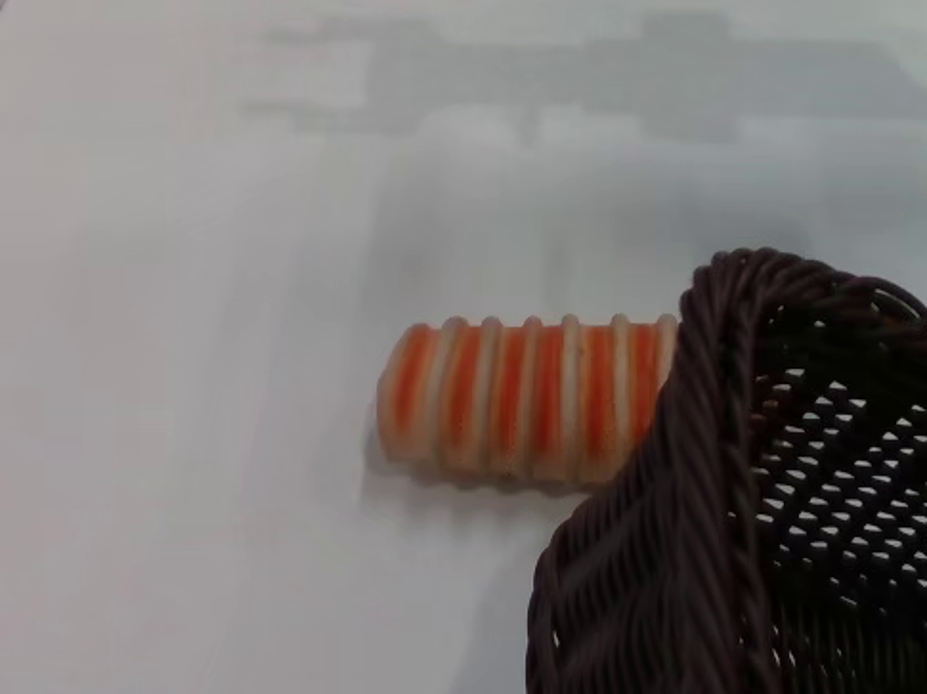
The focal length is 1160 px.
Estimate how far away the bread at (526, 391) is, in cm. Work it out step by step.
Actual size ~ 6.6 cm
Endpoints: (526, 322), (526, 486)
Apparent size = 486 - 322 = 164 px
Depth = focal length * actual size / apparent size = 1160 * 6.6 / 164 = 46.7 cm
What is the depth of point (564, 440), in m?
0.443
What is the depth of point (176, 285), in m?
0.561
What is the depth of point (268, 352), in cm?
52.7
